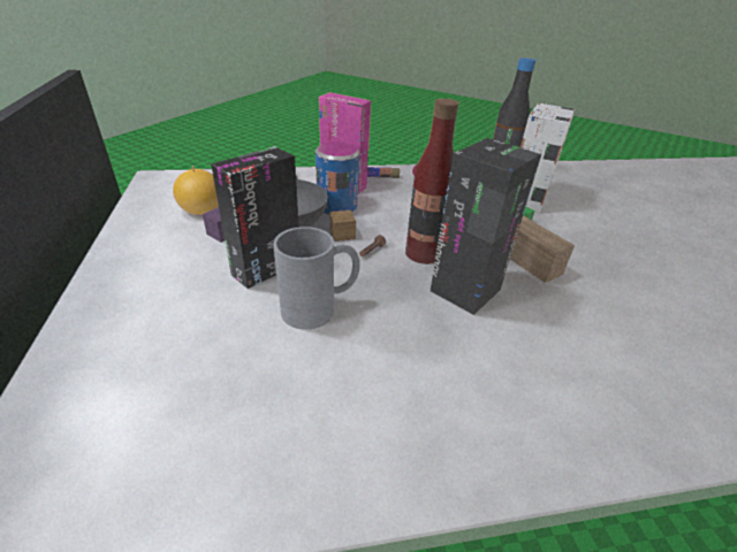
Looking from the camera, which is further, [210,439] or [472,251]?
[472,251]

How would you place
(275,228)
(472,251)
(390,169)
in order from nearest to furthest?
(472,251), (275,228), (390,169)

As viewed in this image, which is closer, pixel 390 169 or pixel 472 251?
pixel 472 251

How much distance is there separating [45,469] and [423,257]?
49.8 centimetres

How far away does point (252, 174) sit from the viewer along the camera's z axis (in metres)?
0.507

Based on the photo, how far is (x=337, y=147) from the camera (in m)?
0.725

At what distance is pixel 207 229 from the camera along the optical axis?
2.236 ft

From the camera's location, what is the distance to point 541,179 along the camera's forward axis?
2.529ft

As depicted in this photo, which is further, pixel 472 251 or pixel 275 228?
pixel 275 228

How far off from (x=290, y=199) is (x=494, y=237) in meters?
0.266

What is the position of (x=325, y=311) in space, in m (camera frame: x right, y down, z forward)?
(-0.053, 0.043, 0.527)

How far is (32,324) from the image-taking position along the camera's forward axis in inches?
22.57

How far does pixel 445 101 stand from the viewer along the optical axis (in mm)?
540

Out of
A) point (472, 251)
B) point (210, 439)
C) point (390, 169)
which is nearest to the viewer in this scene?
point (210, 439)

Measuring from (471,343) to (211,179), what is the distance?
0.492m

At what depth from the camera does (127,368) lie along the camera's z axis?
0.470 meters

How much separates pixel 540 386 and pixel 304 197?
487mm

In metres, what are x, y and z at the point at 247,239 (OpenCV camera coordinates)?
(-0.155, -0.046, 0.546)

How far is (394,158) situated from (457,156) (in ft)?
7.449

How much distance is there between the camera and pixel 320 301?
513mm

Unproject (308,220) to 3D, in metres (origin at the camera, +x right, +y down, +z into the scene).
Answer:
(-0.094, -0.087, 0.666)

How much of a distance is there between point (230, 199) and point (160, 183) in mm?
409

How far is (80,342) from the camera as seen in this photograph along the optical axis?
49.7cm
